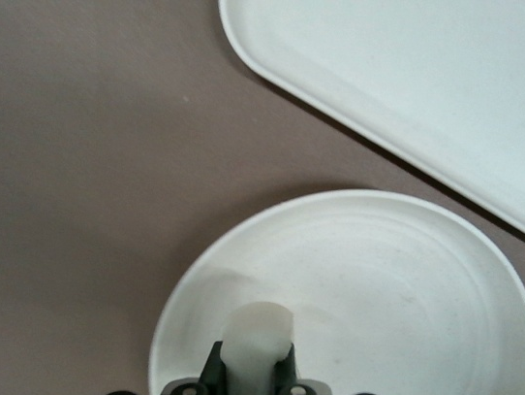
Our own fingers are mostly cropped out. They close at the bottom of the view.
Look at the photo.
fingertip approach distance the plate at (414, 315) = 4 cm
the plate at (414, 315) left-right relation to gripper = Right
